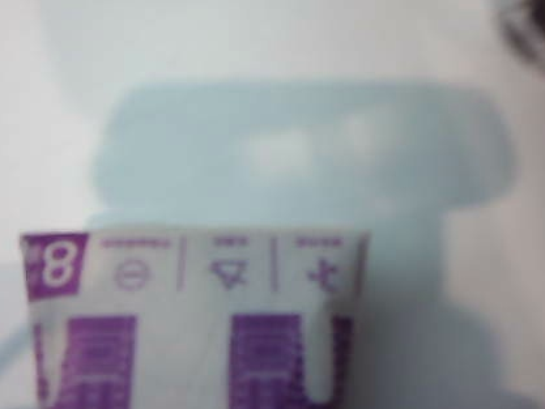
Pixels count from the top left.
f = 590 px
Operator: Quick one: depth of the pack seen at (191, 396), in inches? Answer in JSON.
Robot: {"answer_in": 2.9}
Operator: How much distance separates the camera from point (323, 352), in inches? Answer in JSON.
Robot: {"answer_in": 3.1}
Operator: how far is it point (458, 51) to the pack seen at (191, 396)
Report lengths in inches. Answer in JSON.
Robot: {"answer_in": 3.6}
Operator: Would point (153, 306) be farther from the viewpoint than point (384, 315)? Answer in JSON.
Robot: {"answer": false}
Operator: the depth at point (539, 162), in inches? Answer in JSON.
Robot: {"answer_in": 4.9}
